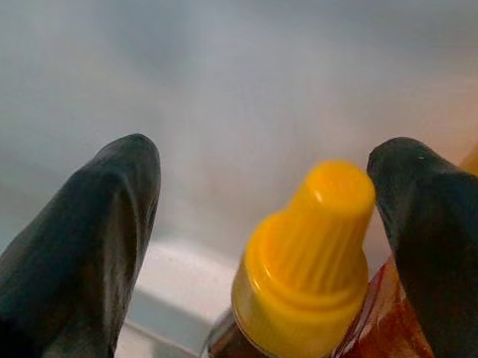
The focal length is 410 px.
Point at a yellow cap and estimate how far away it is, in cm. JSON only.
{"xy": [304, 255], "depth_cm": 7.6}
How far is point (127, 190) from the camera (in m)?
0.074
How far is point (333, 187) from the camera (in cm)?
7.6
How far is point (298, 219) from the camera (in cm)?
7.6
